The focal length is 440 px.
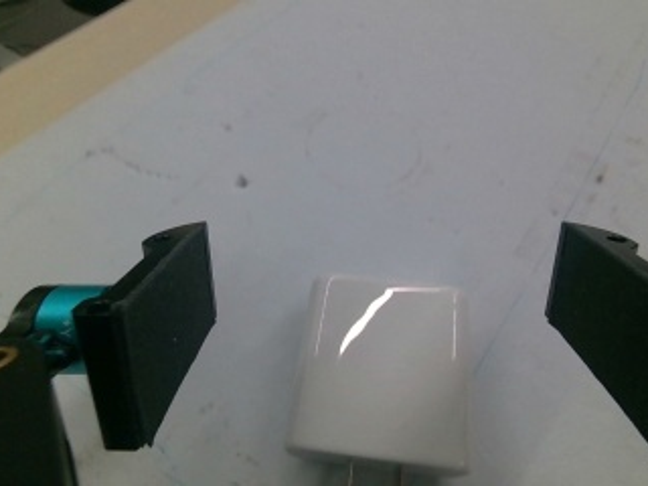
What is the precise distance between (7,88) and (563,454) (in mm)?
280

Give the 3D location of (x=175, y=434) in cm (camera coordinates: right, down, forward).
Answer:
(-4.4, 5.7, 13.2)

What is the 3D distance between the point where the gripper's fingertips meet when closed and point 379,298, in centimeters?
1.4

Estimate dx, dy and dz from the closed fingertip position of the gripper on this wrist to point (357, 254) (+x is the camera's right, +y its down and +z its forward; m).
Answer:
(-0.002, -0.003, 0.051)

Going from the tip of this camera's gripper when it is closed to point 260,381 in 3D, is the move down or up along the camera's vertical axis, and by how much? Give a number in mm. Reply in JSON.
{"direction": "down", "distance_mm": 36}

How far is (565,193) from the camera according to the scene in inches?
6.96

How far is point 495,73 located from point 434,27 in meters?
0.047

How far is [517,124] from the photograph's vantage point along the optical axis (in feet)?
0.650

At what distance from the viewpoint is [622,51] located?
0.226m

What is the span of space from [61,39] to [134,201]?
0.433 ft

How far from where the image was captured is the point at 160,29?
0.240m

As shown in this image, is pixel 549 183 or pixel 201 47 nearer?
pixel 549 183

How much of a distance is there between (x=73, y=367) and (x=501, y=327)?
4.94 inches

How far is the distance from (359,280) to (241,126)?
107mm

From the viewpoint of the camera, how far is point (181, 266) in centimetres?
9.1

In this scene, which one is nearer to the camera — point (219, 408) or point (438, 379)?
point (438, 379)

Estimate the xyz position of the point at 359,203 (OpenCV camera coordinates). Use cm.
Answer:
(1.4, -1.6, 17.6)

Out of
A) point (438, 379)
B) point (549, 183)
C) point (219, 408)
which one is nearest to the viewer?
point (438, 379)

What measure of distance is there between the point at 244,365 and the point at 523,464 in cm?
8.9

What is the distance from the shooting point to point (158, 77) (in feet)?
0.712

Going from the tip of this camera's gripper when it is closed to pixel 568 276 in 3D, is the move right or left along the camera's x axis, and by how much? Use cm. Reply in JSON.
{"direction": "right", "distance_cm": 4.1}

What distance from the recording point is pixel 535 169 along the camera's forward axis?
0.604 ft

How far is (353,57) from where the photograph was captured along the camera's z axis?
224 mm

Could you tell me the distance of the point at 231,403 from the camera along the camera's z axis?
0.447 feet

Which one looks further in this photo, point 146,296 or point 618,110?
point 618,110

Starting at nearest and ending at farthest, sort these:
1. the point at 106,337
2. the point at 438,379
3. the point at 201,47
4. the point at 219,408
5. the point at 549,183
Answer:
the point at 106,337 < the point at 438,379 < the point at 219,408 < the point at 549,183 < the point at 201,47

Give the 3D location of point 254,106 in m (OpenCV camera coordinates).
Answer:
(-0.032, -0.064, 0.206)
